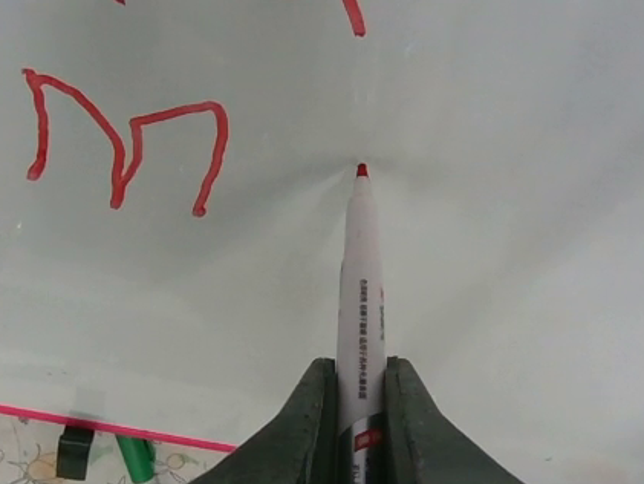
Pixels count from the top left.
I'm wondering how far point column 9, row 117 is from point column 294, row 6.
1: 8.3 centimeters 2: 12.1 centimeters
1: 8.3 centimeters
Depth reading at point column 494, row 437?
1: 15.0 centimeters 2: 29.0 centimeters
2: 29.0 centimeters
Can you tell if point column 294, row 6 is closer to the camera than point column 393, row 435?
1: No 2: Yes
1: No
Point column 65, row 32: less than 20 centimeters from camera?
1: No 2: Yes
2: Yes
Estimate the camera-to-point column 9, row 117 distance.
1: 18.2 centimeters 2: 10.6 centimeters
1: 18.2 centimeters
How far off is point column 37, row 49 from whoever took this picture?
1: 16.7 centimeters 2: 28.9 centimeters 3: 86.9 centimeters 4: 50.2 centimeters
1: 16.7 centimeters
